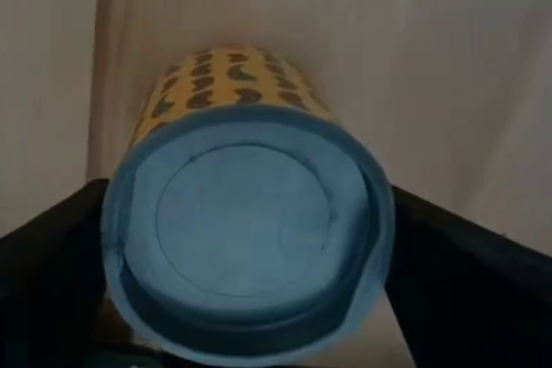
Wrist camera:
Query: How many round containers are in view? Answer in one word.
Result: One
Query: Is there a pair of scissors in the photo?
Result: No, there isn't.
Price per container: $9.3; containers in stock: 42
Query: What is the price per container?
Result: $9.3
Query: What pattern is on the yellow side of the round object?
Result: Dark curved, teardrop-like shapes
Query: what depth is the spot at pixel (240, 209) at
Result: Approximately 3.9 inches.
